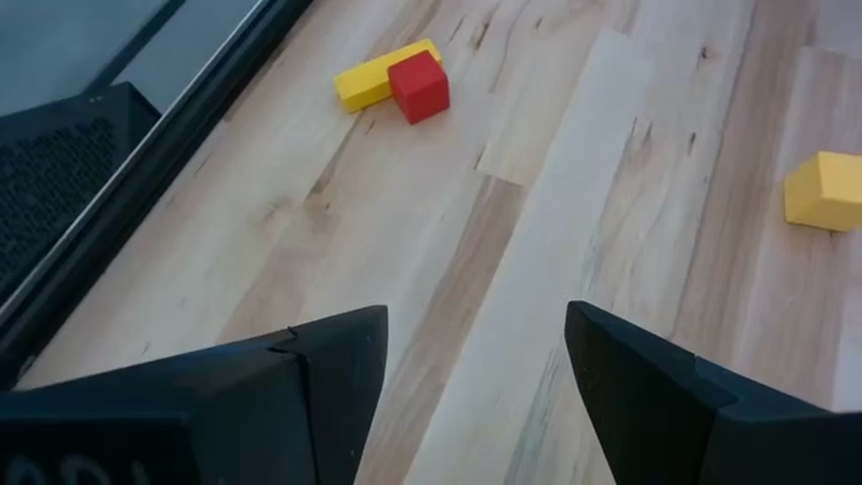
[request] In this frame rotated by 180 degrees, is the red cube @ (418,74) to the left or right of the yellow block @ (824,183)?
[reply] Right
[request] If you faced the camera, which of your ears, right or left, would be farther from the yellow block @ (824,183)?
[reply] Right
